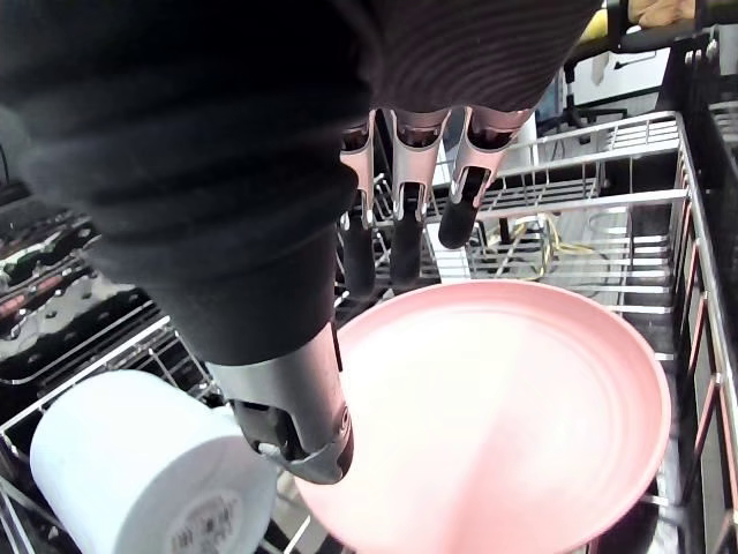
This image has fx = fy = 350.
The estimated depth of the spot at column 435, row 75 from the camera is 74 millimeters.
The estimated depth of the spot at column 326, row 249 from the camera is 66 millimeters.
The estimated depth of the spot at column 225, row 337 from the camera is 64 millimeters.
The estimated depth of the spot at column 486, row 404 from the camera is 208 millimeters.
